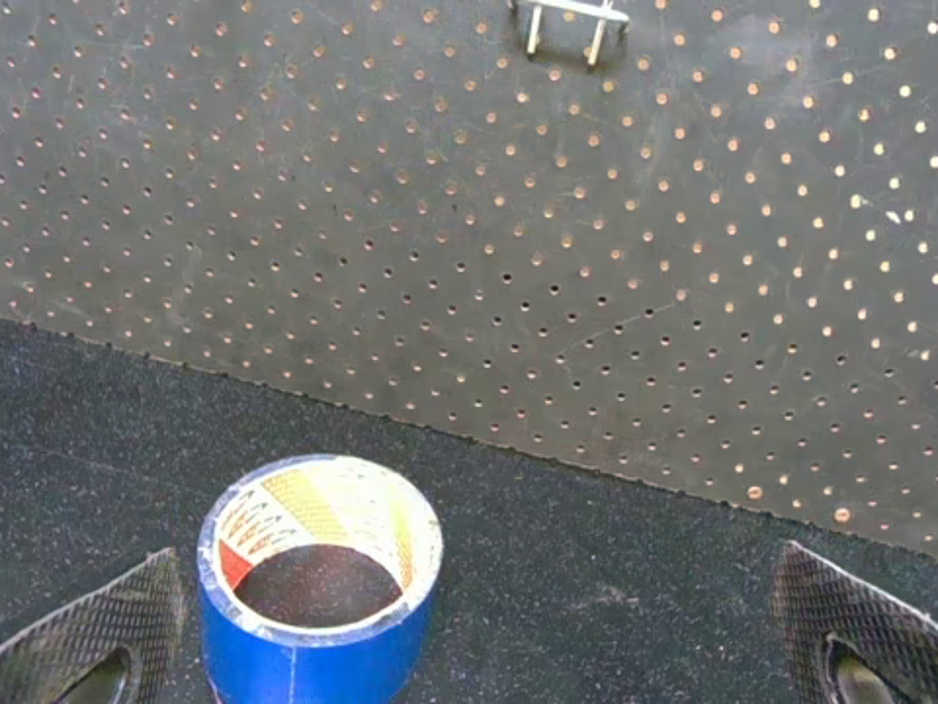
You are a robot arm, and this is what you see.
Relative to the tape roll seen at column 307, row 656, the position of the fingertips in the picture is higher.
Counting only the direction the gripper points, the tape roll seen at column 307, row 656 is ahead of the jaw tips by 5.5 cm.
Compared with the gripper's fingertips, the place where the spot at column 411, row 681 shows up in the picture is lower.
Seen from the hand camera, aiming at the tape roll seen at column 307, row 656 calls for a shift down.
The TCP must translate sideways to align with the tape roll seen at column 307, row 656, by 5.4 cm left.
